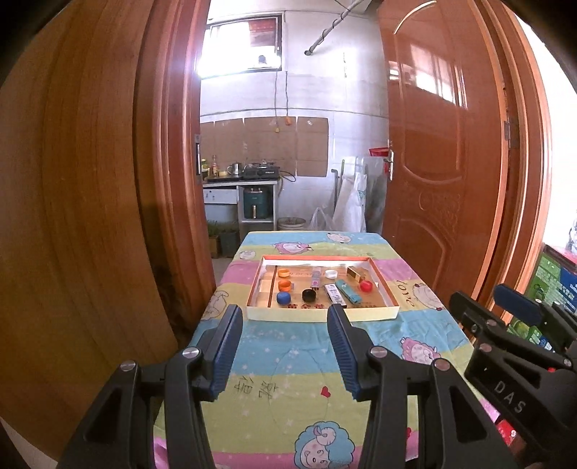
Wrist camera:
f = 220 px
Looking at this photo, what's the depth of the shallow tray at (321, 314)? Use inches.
About 15.5 in.

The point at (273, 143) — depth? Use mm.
Close to 2139 mm.

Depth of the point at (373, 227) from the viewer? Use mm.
1830 mm.

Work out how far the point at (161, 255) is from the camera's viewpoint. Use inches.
The point at (161, 255) sits about 13.4 in away.

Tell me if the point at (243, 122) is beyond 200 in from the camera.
no

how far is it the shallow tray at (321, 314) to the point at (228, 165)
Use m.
My estimate is 2.228 m.

